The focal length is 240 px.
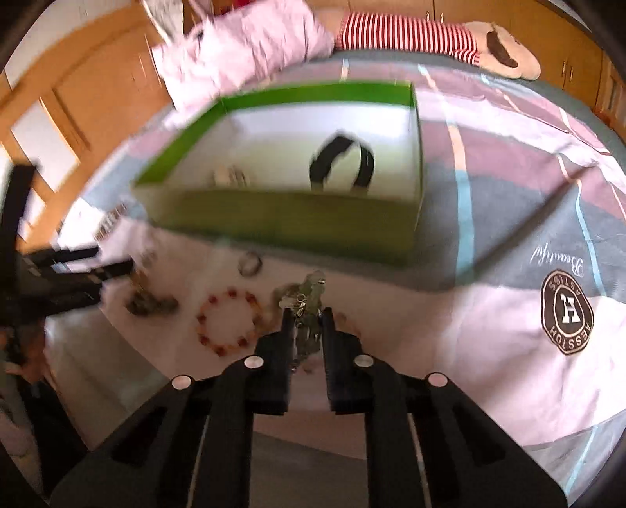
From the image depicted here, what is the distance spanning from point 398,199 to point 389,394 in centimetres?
9.5

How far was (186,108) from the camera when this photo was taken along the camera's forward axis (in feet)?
1.655

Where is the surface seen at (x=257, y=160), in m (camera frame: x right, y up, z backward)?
(-0.066, 0.121, -0.286)

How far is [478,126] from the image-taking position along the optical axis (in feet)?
0.855

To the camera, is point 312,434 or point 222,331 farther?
point 222,331

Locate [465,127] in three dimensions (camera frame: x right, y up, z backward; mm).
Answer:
(228, 186, -262)

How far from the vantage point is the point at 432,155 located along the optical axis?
0.236 metres

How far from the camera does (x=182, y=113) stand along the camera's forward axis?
509 mm

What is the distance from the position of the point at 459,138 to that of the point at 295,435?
36.4cm

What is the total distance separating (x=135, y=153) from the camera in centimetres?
43.3

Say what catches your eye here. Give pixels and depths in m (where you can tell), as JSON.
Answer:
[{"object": "cream bracelet", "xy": [231, 176]}, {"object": "green box", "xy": [273, 226], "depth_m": 0.179}, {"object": "orange bead bracelet", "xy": [234, 291]}, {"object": "black band", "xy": [342, 162]}, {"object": "small dark hair tie", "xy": [250, 263]}, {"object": "clear crystal bracelet", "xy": [308, 289]}]

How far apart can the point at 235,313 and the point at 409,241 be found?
138mm

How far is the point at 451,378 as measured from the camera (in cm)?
12.3

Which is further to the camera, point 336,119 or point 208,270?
point 336,119

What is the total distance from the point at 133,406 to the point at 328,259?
228mm

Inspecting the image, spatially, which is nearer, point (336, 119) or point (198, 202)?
point (198, 202)

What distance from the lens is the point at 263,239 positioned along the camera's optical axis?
20.3 cm

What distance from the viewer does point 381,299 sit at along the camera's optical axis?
0.539 feet
